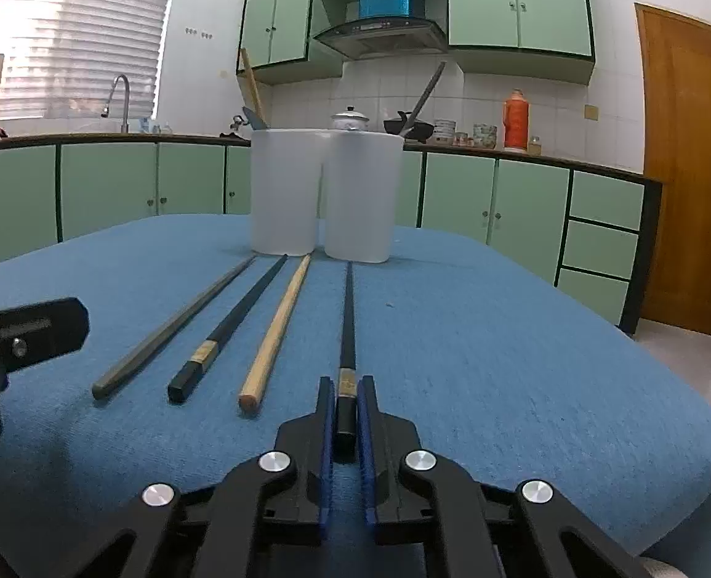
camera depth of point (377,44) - 2.07 m
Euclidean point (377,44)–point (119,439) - 2.56 m
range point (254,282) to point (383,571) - 0.22 m
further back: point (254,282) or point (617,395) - point (254,282)
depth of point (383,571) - 0.07 m
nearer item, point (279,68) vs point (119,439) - point (119,439)
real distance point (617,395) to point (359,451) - 0.13 m
